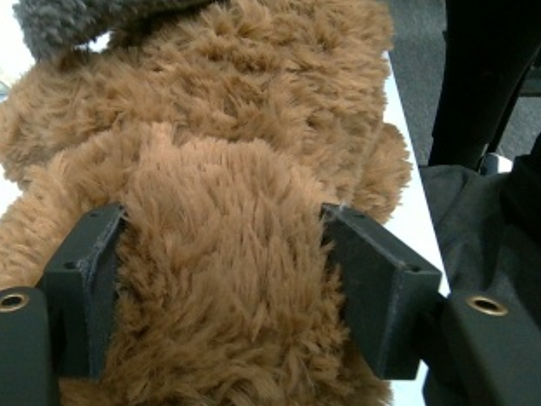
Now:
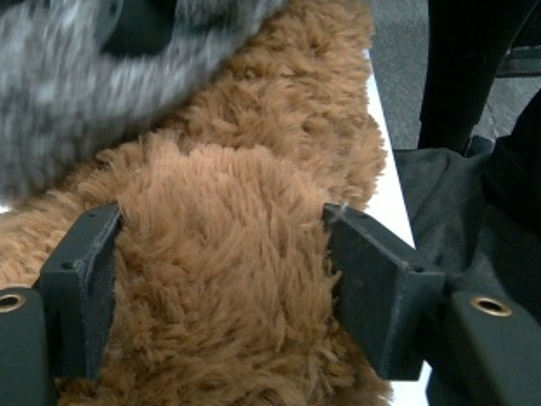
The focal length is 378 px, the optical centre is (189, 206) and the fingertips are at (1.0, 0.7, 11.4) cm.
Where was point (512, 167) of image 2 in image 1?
[533, 186]
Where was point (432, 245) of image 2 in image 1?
[449, 263]
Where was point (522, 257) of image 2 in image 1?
out of view
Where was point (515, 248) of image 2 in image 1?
[537, 270]
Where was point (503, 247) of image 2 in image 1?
[524, 268]
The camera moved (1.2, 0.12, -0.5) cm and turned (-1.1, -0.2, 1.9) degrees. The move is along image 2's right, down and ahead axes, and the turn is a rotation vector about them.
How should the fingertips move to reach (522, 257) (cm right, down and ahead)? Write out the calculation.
In image 1: out of view, so can't triangulate
Estimated depth ~ 23.4 cm
Right of the camera ~ 20.9 cm
Down from the camera ~ 3.2 cm
From the fingertips = (right, down, depth) - fingertips = (20.9, 3.2, 23.4) - (1.0, 0.7, 11.4) = (19.9, 2.5, 12.0) cm
Between the fingers? no
